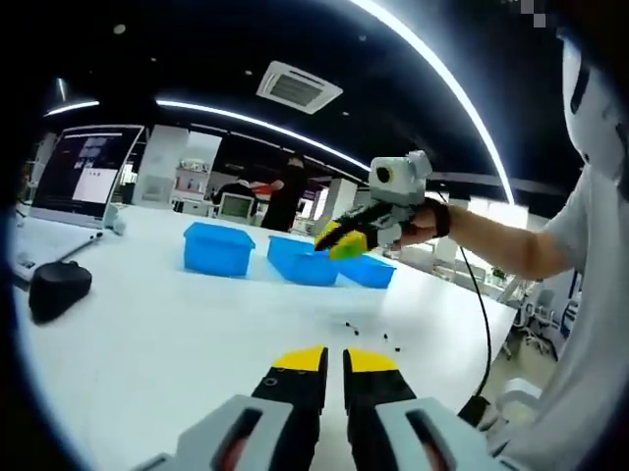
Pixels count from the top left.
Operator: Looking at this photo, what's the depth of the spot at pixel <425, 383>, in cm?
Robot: The spot at pixel <425, 383> sits about 15.1cm away.
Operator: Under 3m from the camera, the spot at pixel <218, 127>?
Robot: Nope.
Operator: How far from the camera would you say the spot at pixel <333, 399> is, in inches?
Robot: About 4.7in from the camera.
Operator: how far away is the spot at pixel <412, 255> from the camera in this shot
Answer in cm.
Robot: Maybe 229.5cm.
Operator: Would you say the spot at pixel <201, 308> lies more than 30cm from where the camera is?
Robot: Nope.
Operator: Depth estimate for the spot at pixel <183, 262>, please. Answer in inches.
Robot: Around 11.1in.
